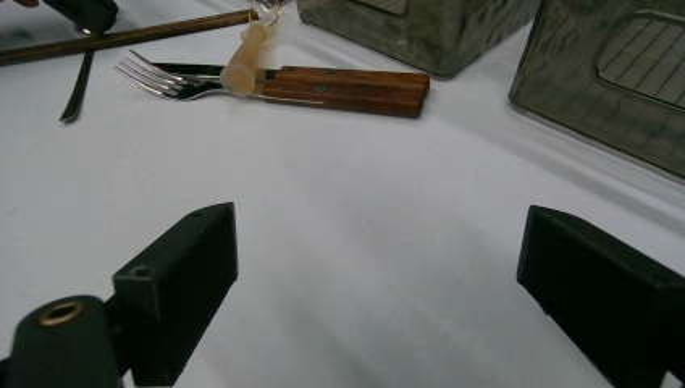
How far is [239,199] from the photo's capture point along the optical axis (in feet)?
0.58

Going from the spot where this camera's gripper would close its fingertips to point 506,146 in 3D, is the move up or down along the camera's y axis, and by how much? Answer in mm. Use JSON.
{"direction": "up", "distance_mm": 31}

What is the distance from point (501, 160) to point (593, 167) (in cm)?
4.3

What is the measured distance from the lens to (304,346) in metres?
0.13

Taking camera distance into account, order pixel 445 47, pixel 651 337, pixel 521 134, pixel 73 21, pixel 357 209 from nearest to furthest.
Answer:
pixel 651 337 < pixel 357 209 < pixel 521 134 < pixel 445 47 < pixel 73 21

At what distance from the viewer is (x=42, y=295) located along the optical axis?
151 millimetres

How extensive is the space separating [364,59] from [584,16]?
13.1cm

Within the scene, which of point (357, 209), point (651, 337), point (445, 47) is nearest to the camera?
point (651, 337)

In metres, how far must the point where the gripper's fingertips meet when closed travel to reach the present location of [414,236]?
0.05

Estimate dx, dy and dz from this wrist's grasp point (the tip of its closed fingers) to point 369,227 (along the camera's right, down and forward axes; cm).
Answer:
(0.3, 0.9, 4.7)

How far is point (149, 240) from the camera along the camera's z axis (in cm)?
16.6

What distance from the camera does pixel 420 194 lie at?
169mm

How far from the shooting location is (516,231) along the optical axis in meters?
0.15

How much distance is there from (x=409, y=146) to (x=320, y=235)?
0.07 meters

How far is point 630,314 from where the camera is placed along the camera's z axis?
64mm

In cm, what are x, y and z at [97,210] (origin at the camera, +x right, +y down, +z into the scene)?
(-12.6, 0.9, 18.0)

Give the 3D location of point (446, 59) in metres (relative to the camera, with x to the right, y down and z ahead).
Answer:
(0.064, -0.082, 0.213)

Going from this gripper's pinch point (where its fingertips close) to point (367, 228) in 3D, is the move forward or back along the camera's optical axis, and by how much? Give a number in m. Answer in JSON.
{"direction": "forward", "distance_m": 0.046}

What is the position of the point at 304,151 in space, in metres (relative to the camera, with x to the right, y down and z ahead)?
(-0.021, -0.023, 0.194)

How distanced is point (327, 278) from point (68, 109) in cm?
22.2

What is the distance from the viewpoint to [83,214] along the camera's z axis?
0.589 ft

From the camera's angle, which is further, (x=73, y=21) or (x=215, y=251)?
(x=73, y=21)

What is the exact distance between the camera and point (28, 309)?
0.484ft

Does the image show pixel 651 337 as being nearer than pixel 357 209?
Yes

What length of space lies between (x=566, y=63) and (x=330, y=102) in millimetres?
123

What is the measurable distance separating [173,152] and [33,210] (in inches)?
2.98

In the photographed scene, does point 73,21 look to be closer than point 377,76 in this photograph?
No
